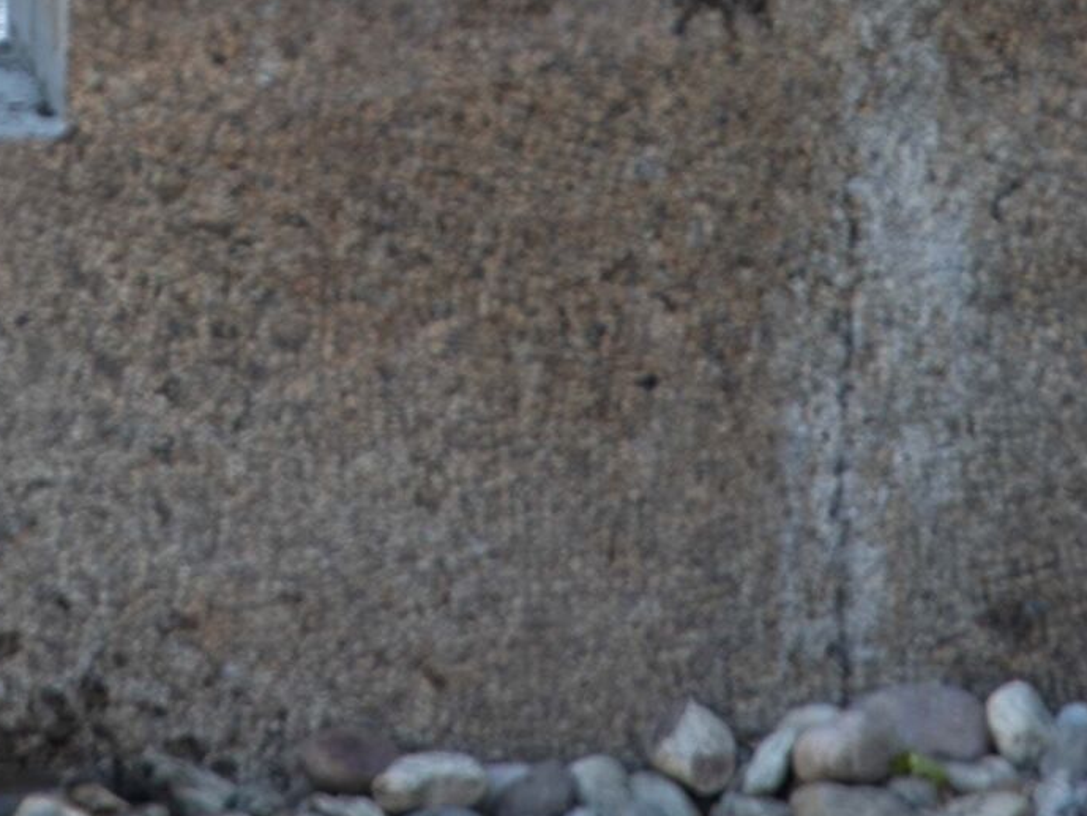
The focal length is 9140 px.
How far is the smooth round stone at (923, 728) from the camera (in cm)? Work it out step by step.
Endpoints: (863, 706), (982, 702)
Actual size ≈ 8.1 cm
Size in the image = √((982 − 863)² + (706 − 702)²) = 119 px
Depth = focal length × actual size ÷ size in the image = 9140 × 8.1 ÷ 119 = 622.1 cm
